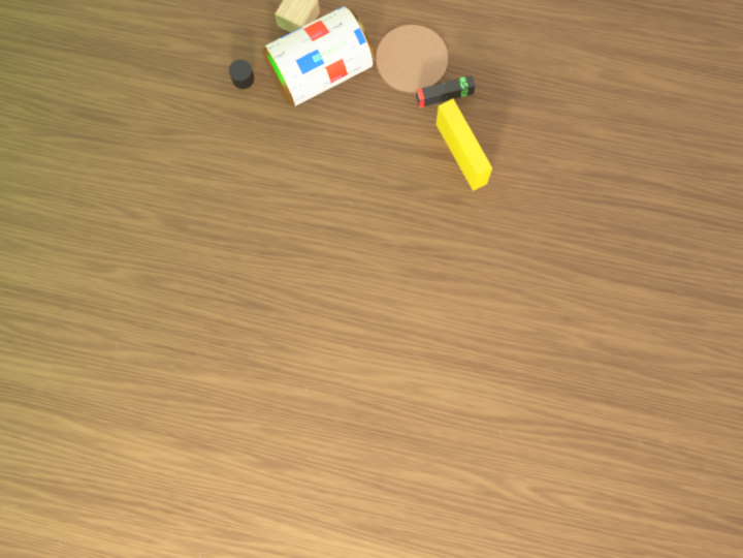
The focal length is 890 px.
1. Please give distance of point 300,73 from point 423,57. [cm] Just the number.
16
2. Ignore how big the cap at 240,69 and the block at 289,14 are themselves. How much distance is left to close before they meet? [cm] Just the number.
6
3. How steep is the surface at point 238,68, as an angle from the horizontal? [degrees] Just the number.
0
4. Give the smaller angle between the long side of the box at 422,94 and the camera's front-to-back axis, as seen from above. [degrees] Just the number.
80
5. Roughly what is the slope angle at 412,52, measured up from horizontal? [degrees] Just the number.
0
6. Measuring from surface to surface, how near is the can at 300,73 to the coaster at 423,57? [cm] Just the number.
1
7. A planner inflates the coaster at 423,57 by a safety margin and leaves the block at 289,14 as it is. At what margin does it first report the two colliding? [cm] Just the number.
8
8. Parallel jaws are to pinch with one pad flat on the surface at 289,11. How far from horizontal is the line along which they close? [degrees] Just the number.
90
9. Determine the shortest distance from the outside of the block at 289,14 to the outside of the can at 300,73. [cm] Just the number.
1
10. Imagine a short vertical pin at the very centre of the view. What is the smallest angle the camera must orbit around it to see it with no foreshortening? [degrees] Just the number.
77
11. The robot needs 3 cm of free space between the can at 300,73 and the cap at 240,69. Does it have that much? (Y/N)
N.
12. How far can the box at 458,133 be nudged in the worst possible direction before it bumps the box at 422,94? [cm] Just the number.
2
